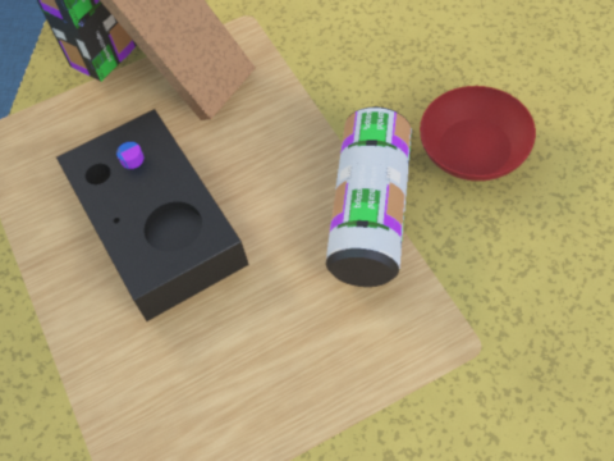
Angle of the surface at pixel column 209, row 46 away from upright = 35 degrees
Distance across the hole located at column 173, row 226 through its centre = 4.3 centimetres
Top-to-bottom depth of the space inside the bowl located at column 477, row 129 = 2.3 centimetres
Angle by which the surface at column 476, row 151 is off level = 0 degrees
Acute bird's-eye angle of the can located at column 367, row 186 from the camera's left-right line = 82 degrees
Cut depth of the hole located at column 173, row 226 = 1.0 centimetres
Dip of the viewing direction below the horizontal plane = 58 degrees
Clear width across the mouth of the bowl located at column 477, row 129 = 8.8 centimetres
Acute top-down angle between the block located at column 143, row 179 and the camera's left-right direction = 59 degrees
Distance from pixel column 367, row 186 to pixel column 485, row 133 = 13.4 centimetres
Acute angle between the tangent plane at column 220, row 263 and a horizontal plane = 90 degrees
